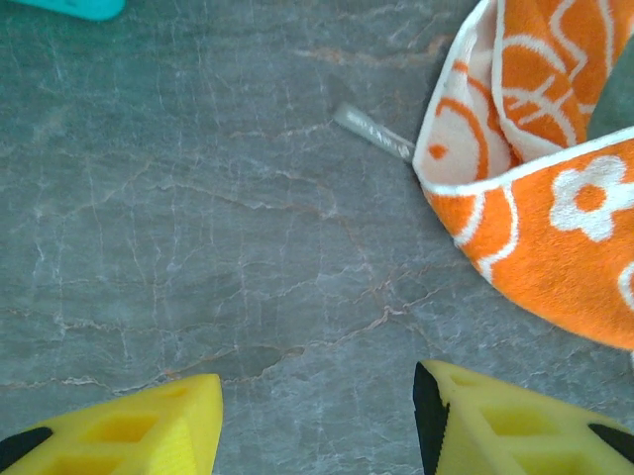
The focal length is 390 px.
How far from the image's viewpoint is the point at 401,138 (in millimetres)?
248

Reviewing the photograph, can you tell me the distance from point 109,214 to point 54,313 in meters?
0.06

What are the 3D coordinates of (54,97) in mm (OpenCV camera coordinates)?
(-135, -74, 203)

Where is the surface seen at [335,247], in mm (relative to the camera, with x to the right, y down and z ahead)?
(13, 5, 228)

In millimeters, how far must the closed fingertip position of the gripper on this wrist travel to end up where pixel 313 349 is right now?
126

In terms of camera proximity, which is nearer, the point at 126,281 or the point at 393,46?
the point at 126,281

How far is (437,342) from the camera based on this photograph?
0.769 feet

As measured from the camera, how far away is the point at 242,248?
0.21 m

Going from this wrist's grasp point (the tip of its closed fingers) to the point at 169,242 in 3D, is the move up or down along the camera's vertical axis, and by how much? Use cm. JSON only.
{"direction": "up", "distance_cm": 3.2}

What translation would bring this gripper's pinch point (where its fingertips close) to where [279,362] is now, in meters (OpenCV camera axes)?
(-0.019, 0.033, 0.118)

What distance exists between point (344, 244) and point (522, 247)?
0.11 meters

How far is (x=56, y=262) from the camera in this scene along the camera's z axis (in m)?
0.19

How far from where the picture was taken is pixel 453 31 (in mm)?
270

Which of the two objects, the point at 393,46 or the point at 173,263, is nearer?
the point at 173,263

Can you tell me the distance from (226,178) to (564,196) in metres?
0.20

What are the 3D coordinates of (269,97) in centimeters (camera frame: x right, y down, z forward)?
(-2.5, -8.4, 23.1)

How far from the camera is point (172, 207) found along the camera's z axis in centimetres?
20.9

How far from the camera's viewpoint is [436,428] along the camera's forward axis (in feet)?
0.26

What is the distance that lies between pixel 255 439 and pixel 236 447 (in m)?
0.01

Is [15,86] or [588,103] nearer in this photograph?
[15,86]

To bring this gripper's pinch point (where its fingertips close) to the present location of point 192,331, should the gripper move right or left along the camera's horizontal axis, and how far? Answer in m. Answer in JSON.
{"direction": "left", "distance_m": 0.064}

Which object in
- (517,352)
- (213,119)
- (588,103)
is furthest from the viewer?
(588,103)

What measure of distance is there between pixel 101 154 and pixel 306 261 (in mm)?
124

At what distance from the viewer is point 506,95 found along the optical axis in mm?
258

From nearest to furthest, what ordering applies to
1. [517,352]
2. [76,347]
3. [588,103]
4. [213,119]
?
[76,347]
[213,119]
[517,352]
[588,103]

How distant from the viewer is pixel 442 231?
246mm

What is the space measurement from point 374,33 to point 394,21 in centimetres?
1.8
